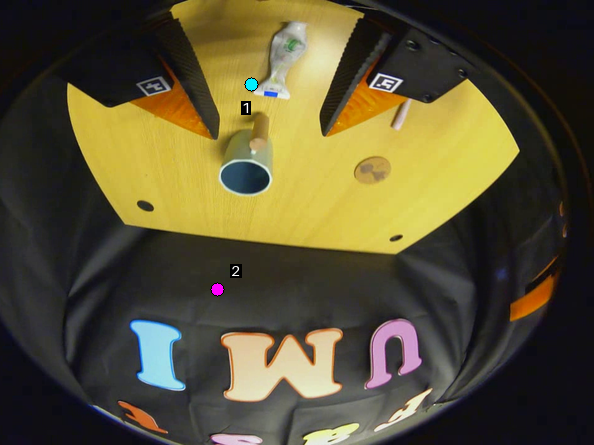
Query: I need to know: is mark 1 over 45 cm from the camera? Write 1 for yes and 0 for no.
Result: 0
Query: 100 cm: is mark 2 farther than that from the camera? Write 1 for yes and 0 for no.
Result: 0
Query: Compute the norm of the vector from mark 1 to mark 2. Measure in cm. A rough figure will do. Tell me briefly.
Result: Just about 60 cm.
